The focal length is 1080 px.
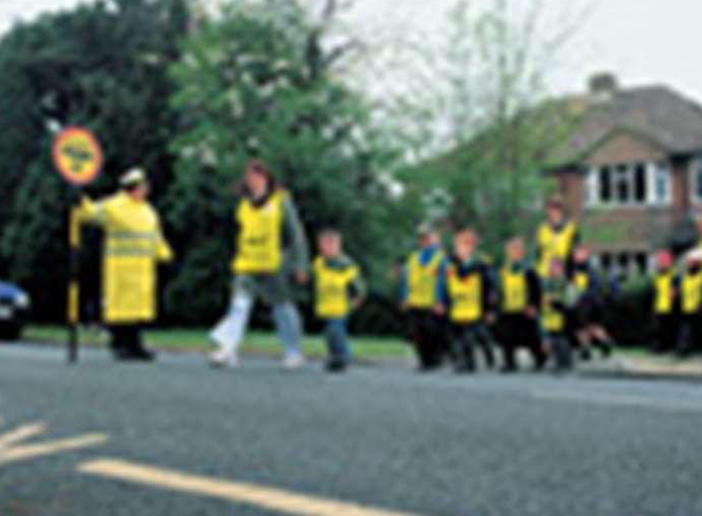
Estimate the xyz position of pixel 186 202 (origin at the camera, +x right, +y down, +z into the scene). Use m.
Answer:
(-3.66, -1.23, 24.04)

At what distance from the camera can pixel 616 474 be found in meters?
4.61

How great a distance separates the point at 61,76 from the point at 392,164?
14.4m

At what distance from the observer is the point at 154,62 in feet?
95.9

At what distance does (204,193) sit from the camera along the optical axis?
79.4 ft

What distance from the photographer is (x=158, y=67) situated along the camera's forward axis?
99.2ft

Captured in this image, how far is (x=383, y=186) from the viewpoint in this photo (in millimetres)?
23788

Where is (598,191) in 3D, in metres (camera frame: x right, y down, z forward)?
(9.03, -2.42, 39.30)

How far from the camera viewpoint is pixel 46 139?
31.8 m

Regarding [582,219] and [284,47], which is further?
[582,219]

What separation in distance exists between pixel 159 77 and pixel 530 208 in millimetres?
11505

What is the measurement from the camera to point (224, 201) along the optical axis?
23351 millimetres

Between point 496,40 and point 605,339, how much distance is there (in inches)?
443

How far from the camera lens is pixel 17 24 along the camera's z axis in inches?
1371

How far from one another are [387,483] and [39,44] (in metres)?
31.8

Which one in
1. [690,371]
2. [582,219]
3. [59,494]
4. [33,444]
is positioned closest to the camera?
[59,494]

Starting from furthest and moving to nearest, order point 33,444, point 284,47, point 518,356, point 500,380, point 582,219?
point 582,219 > point 284,47 > point 518,356 > point 500,380 > point 33,444

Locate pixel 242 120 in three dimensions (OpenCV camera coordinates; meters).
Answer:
(-2.35, -2.97, 23.31)

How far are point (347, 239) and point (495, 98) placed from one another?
4.71 metres

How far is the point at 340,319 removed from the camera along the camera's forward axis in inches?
431

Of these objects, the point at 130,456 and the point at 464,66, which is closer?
the point at 130,456

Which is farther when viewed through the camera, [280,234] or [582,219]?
[582,219]

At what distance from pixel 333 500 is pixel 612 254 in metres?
35.9
